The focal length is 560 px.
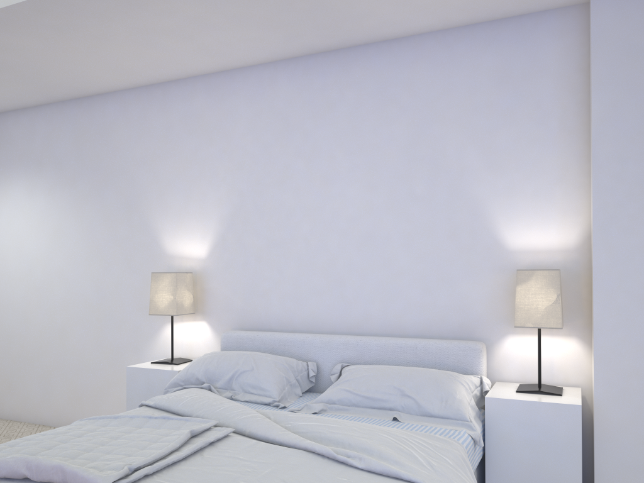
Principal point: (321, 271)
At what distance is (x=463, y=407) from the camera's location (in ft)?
8.09

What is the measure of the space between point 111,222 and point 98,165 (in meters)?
0.44

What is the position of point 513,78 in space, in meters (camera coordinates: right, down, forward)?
(0.99, -1.00, 2.89)

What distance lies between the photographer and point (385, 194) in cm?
318

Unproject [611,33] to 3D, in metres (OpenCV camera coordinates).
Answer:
(1.27, -1.04, 2.44)

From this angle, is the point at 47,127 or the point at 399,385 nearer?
the point at 399,385

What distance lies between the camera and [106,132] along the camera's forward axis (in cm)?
408

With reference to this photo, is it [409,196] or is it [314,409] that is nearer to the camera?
[314,409]

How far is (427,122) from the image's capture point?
3.08 meters

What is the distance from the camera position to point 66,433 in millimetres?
2199

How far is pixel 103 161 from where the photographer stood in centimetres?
409

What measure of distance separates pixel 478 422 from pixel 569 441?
15.0 inches

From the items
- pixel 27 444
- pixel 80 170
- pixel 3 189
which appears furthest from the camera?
pixel 3 189

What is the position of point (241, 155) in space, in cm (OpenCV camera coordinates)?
(-52, -75, 359)

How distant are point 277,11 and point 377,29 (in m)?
0.57

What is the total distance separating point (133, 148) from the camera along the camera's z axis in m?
3.97

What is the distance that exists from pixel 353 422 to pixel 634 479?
125 centimetres

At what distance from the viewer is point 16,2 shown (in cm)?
274

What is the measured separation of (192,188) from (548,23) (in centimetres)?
233

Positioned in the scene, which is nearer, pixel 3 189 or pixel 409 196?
pixel 409 196

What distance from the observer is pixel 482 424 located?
8.42 feet

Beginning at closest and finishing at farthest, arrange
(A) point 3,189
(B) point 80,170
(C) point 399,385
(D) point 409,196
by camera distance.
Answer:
(C) point 399,385 < (D) point 409,196 < (B) point 80,170 < (A) point 3,189

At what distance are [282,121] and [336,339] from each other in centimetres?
139
